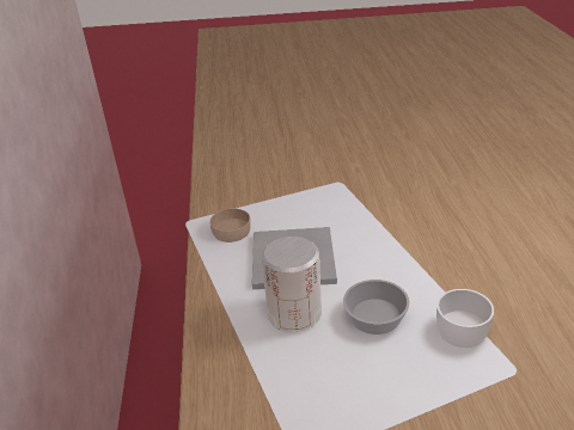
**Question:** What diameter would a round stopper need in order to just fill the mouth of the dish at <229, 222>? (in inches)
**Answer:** Around 2.5 inches

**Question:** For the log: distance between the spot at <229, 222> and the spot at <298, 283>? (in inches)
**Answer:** Around 11.7 inches

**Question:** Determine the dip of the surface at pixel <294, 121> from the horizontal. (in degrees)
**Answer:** Around 0 degrees

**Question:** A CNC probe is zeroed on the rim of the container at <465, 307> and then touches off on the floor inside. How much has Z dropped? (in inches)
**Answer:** Around 1.4 inches

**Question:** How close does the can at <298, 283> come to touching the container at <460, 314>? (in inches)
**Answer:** Around 6.0 inches

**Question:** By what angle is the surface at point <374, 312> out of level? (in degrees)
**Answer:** Around 0 degrees

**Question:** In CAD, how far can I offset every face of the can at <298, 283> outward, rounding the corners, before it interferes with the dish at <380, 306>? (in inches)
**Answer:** Around 1.2 inches

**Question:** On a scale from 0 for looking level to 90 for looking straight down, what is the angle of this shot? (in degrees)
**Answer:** Around 34 degrees

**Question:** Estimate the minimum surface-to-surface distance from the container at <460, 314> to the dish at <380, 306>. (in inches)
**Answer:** Around 1.4 inches

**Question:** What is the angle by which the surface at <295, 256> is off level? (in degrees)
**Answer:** Around 0 degrees

